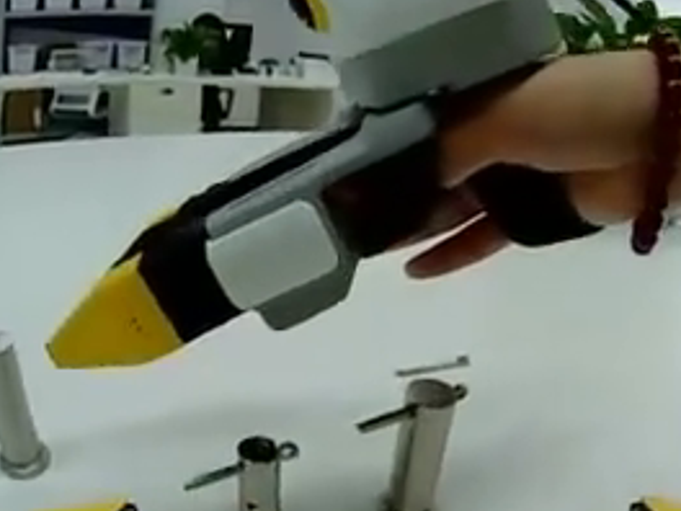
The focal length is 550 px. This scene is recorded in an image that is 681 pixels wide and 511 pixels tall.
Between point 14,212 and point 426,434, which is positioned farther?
point 14,212

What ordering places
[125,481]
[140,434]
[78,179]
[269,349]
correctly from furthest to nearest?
[78,179] > [269,349] > [140,434] > [125,481]

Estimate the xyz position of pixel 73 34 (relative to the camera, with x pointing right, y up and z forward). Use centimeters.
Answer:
(-251.4, 205.7, 436.3)

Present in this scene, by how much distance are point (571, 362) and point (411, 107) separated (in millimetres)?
274

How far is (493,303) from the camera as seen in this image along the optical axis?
43.3 cm

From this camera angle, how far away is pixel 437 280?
0.47 meters

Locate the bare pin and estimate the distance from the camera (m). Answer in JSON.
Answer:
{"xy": [6, 401], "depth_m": 0.192}

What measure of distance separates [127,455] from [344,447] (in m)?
0.10

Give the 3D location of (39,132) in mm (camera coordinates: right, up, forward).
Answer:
(-2690, 1098, 4255)

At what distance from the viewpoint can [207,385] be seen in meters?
0.29

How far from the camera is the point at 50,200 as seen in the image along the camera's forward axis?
0.57 m

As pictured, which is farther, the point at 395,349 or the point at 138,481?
the point at 395,349

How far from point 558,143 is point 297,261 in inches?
3.11

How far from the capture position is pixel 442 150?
149 millimetres

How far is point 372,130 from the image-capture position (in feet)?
0.47

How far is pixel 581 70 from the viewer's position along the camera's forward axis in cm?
13.6

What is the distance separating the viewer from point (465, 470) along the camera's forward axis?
0.799 ft

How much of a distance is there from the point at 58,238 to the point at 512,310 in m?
0.41
